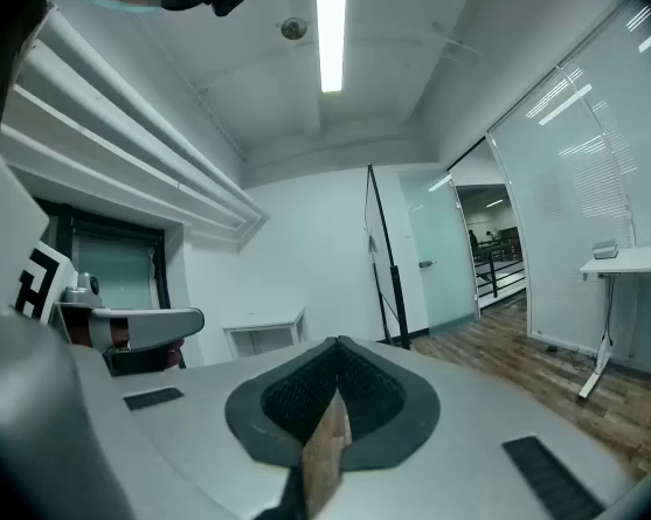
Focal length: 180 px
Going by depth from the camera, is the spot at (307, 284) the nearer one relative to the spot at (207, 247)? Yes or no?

No

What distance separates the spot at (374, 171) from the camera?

2.34 m

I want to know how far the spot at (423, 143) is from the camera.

2.40 m

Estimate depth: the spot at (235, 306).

2.16 m

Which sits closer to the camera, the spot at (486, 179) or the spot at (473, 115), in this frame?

The spot at (473, 115)

